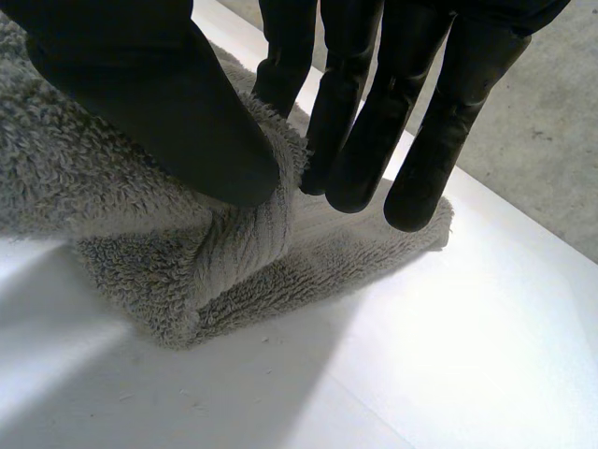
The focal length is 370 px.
- Of the two, the point at x=142, y=366 and the point at x=560, y=145, which one is farther back?
a) the point at x=560, y=145
b) the point at x=142, y=366
- a) the point at x=560, y=145
- Any idea how far the point at x=531, y=130 is from the point at x=233, y=25?
a) 874 mm
b) 518 mm
- b) 518 mm
- how far away is the point at x=530, y=391 from the camera in this shot
a) 228 mm
b) 335 mm
c) 492 mm
- a) 228 mm
- If I drew a straight line from the point at x=560, y=145 to the point at x=470, y=185, how long would it be?
a) 144 mm
b) 258 mm
- a) 144 mm
- Is it more than 200 mm from the camera to the point at x=233, y=420?
a) No
b) Yes
- a) No
